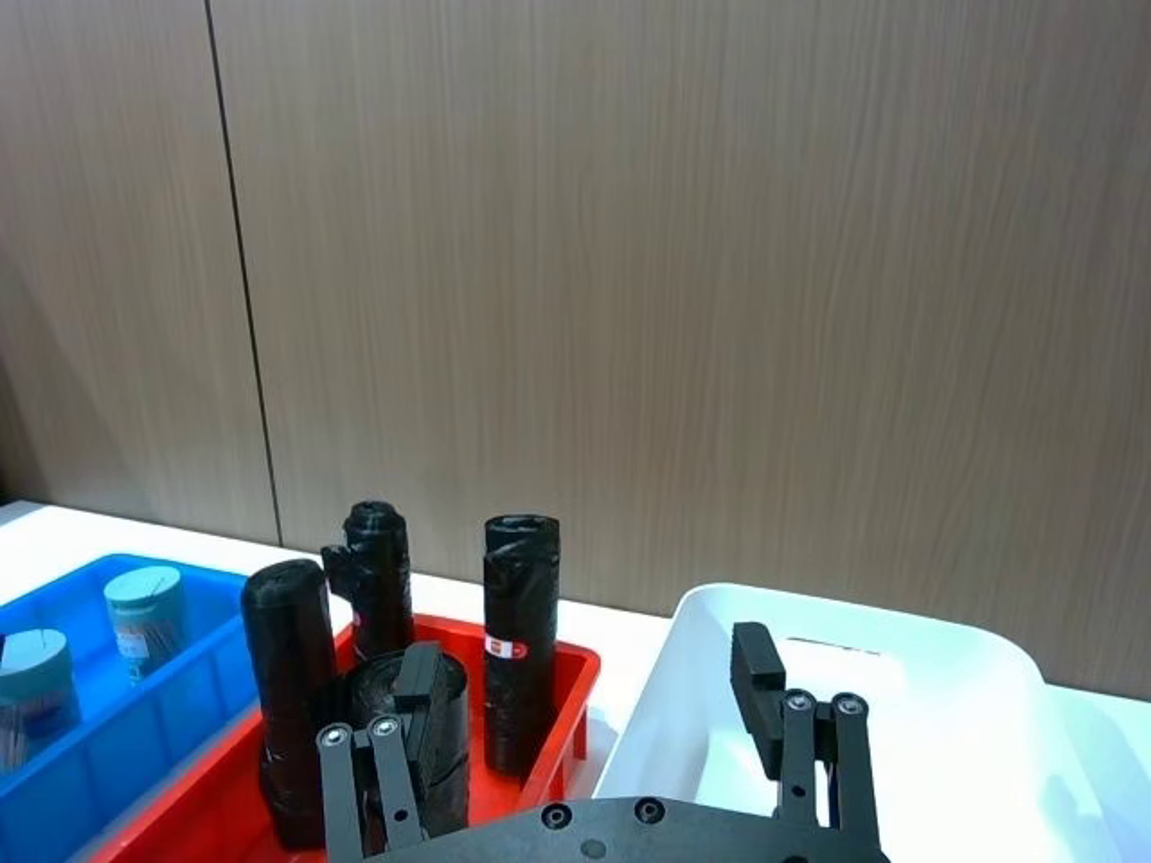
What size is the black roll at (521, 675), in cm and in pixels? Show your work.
Physical size ≈ 16.3 cm
Opposite edges: (521, 516), (521, 777)
Size in the image = 777 − 516 = 261 px
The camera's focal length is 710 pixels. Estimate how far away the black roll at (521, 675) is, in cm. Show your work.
Depth = focal length × physical size / size in the image = 710 × 16.3 / 261 = 44.3 cm
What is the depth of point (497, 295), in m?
0.590
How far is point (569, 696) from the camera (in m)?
0.417
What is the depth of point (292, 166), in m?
0.613
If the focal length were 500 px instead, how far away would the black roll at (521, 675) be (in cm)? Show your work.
Depth = focal length × physical size / size in the image = 500 × 16.3 / 261 = 31.2 cm
